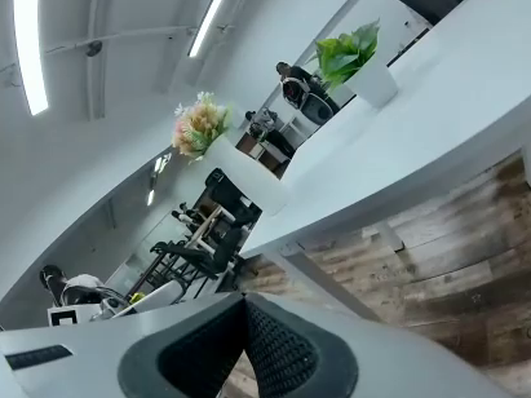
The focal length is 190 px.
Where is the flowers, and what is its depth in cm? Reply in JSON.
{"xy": [203, 123], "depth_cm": 43.7}
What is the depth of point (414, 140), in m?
0.22
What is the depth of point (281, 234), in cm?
40.1
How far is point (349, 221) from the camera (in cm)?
29.3
